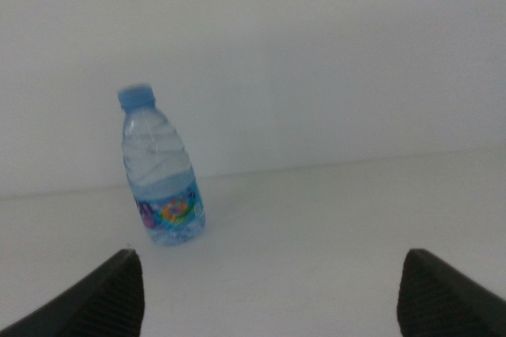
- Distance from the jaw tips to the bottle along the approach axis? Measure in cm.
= 28.6
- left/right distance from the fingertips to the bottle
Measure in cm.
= left: 9.3
